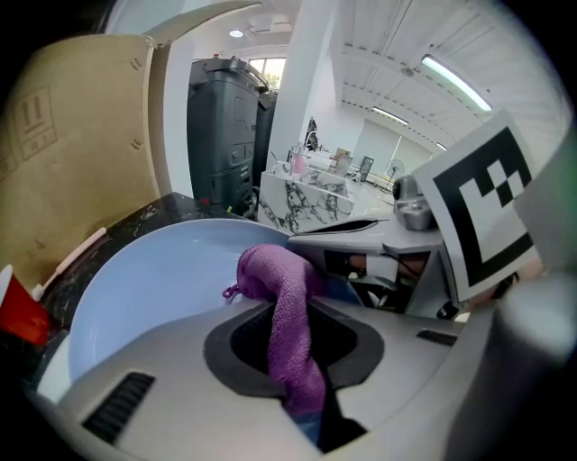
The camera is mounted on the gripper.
Query: Give me the range from the camera to the purple cloth near (279, 296). Round it. Don't use digits.
Result: seven centimetres
Query: The spot at (367, 225) is how far from the purple cloth near (279, 296)? Round it. Don't use digits.
Result: ten centimetres
Query: Can you tell me which is farther away, the spot at (385, 270) or the spot at (367, 225)?
Result: the spot at (367, 225)
Query: the depth at the spot at (201, 231)? Round it. Don't use digits.
Result: fourteen centimetres
Query: Find the real distance, not the image one, between the spot at (201, 231) and the spot at (285, 225). Round it. Don't use digits.
Result: sixty-one centimetres
Query: What's the as-the-crow-flies distance from the spot at (298, 356) to the spot at (385, 270)? Round it. Don't use digits.
Result: seven centimetres
